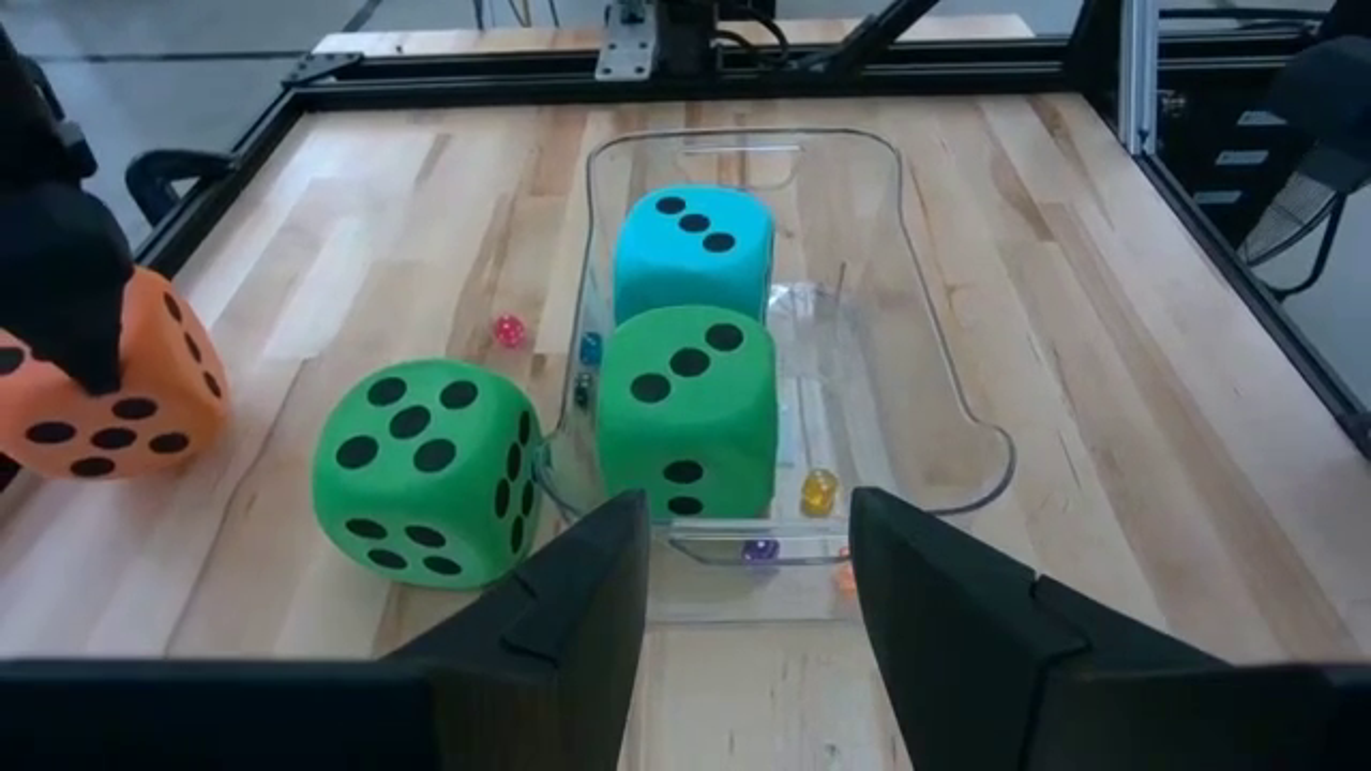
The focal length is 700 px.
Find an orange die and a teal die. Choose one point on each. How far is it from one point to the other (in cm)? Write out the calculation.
Orange die: at (116, 435), depth: about 33.1 cm
Teal die: at (692, 253), depth: about 35.4 cm
Offset in the image plane: about 29.3 cm
Depth offset = 35.4 - 33.1 = 2.3 cm
Straight-line distance = sqrt(offset in the image plane^2 + depth offset^2) = sqrt(29.3^2 + 2.3^2) = 29.4 cm
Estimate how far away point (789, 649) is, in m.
0.30
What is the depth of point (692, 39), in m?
0.62
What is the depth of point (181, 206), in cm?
51.8
